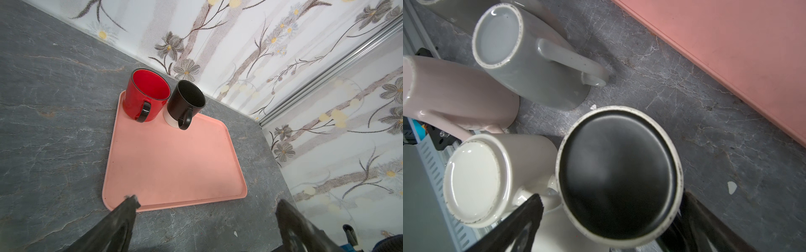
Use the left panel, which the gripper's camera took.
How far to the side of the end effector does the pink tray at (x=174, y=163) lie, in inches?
Looks like 2.9 inches to the left.

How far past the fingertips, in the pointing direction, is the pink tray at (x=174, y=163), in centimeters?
About 20.5 centimeters along the axis.

